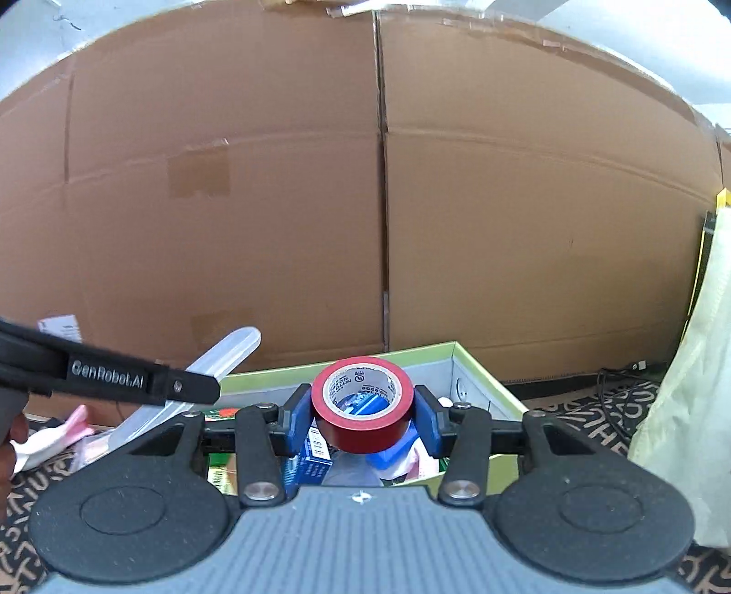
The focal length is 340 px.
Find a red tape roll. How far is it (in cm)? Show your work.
Position in the image: (369, 434)
Opposite edges: (313, 405), (411, 405)
Size in pixels = 411 - 313 = 98 px
Real size: about 3.7 cm
Depth = focal length * real size / size in pixels = 340 * 3.7 / 98 = 12.8 cm
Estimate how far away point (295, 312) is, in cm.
33.6
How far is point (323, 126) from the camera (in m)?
0.280
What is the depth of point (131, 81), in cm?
23.0
